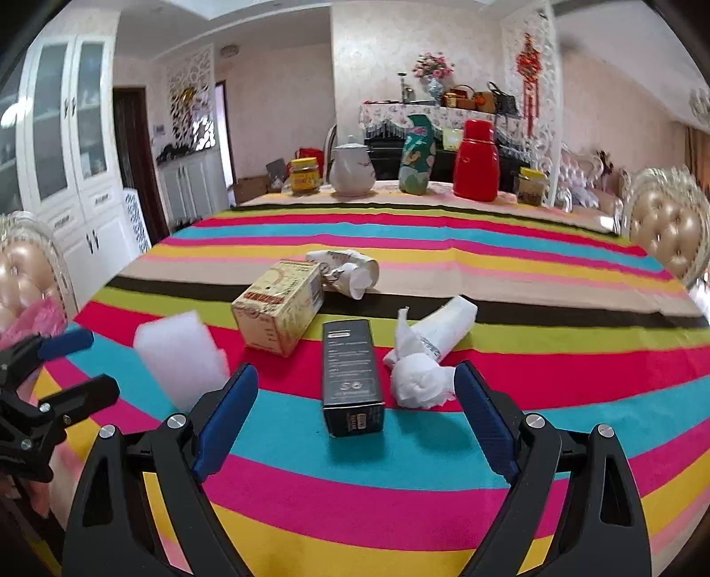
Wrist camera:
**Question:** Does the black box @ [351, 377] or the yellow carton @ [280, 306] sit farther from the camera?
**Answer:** yellow carton

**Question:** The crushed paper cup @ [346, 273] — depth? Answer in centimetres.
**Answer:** 29.1

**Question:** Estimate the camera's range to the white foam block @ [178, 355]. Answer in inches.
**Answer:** 6.0

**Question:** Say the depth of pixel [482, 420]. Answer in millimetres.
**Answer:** 84

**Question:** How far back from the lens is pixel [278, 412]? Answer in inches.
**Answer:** 7.5

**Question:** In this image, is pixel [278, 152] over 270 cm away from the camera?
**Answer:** Yep

